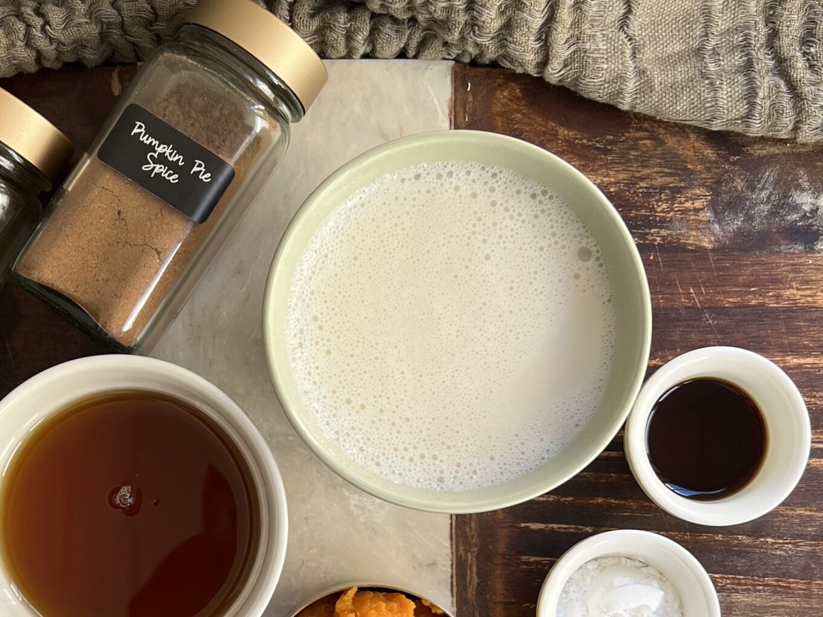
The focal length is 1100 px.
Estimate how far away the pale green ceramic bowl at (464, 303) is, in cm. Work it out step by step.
Opposite edges: (263, 320), (652, 320)
Real span ≈ 11.3 cm
Apparent span = 652 − 263 = 389 px
Distance from the camera = focal length × real span ÷ apparent span = 1100 × 11.3 ÷ 389 = 32.0 cm
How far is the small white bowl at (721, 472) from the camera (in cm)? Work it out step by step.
Opposite edges: (624, 435), (811, 435)
Real span ≈ 5.8 cm
Apparent span = 811 − 624 = 187 px
Distance from the camera = focal length × real span ÷ apparent span = 1100 × 5.8 ÷ 187 = 34.1 cm
